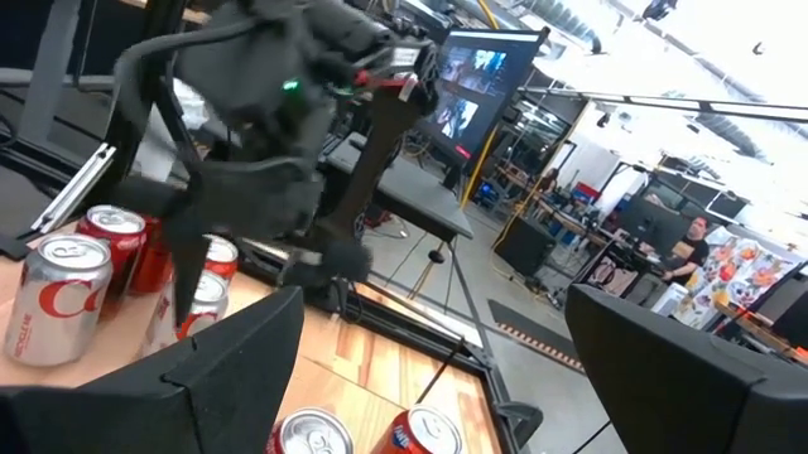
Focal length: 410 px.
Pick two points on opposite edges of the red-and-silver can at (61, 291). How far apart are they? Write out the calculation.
True span ≈ 13.0 cm
Endpoints: (43, 365), (76, 234)
Apparent span = sqrt((76 - 43)^2 + (365 - 234)^2) = 135 px
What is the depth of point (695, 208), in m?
4.72
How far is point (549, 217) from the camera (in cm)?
513.5
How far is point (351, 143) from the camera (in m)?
1.42
